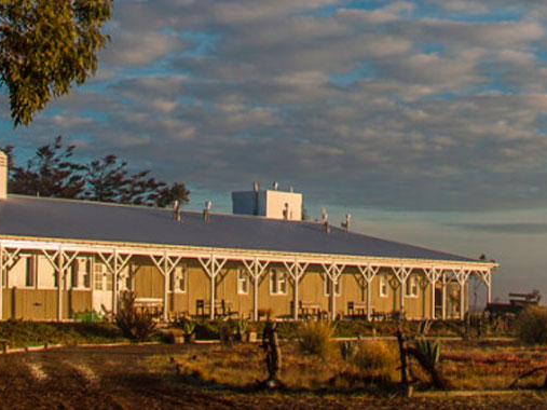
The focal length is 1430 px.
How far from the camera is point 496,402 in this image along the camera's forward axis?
16412 mm

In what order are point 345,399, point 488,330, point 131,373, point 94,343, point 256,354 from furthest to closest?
point 488,330, point 94,343, point 256,354, point 131,373, point 345,399

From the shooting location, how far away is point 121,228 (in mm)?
38217

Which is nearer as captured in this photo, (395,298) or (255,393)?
(255,393)

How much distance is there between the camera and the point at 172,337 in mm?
32959

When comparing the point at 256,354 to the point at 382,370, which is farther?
the point at 256,354

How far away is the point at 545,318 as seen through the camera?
33.6 m

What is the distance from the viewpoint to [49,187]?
66955mm

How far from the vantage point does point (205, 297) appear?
131 ft

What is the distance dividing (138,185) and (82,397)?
54.1 metres

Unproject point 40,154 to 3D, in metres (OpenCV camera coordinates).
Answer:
(-11.10, -2.40, 68.98)

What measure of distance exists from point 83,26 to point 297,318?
2668 centimetres

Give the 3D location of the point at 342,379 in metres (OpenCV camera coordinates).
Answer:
(0.89, 2.23, 18.37)

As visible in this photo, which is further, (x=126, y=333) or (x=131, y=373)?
(x=126, y=333)

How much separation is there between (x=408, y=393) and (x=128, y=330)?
1682cm

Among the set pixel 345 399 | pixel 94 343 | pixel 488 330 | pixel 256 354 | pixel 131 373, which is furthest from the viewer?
pixel 488 330

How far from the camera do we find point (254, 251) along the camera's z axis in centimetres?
3861

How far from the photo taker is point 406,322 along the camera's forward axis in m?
43.5

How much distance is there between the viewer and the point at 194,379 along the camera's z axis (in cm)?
1974

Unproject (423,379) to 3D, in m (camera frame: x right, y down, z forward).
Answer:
(2.01, 2.34, 19.19)

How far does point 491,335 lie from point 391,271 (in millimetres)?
5498

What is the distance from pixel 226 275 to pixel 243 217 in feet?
24.3

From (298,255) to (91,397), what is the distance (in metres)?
23.5
